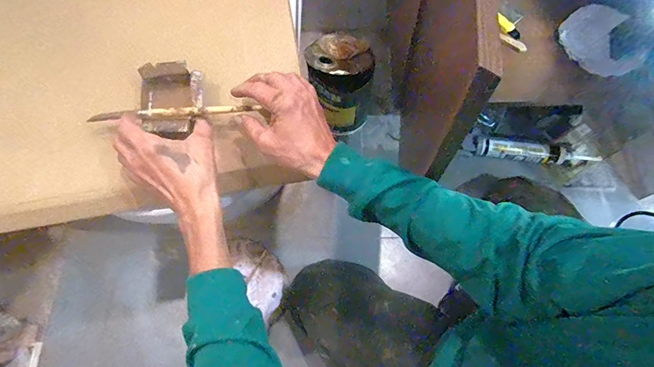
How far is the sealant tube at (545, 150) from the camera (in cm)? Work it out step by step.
Opposite edges: (475, 146), (602, 158)
True size ~ 33.0 cm
Size in pixels = sqrt((602 - 475)**2 + (158 - 146)**2) = 128 px
Focal length ~ 370 px
Distance from the camera = focal length * true size / size in pixels = 370 * 33.0 / 128 = 95.4 cm
